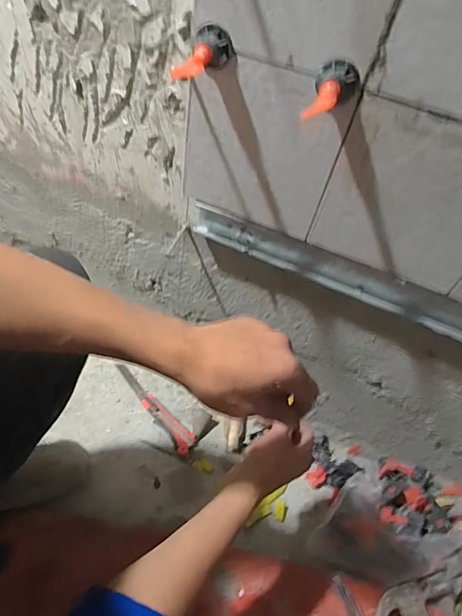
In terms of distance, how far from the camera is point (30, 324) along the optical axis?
0.285 meters

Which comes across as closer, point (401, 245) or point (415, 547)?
point (401, 245)

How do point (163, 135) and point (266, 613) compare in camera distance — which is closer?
point (163, 135)

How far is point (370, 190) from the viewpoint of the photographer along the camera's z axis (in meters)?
0.414

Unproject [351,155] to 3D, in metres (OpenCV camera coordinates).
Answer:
(0.095, -0.122, 0.401)

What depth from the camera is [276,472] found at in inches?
18.10

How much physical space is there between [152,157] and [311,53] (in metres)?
0.212

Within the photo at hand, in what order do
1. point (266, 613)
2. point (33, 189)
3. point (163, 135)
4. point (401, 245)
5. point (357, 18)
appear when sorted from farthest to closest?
point (33, 189)
point (266, 613)
point (163, 135)
point (401, 245)
point (357, 18)

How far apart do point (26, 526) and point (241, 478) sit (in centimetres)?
35.1

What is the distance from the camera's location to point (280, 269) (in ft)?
1.704

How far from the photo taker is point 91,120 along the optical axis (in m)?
0.507

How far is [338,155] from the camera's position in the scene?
404mm

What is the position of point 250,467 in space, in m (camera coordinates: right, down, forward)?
(0.016, 0.179, 0.446)

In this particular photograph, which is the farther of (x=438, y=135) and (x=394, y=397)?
(x=394, y=397)

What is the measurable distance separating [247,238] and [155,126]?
0.156 m

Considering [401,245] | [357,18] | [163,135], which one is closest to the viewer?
[357,18]

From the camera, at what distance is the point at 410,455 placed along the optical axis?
0.661m

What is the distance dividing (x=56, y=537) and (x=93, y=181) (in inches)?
19.59

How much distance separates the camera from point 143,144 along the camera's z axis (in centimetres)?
50.3

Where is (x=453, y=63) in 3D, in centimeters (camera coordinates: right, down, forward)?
(14.6, -16.0, 33.8)

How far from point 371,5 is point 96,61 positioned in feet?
0.886

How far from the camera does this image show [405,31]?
0.336 m

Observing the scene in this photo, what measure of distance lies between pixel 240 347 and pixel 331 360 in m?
0.320
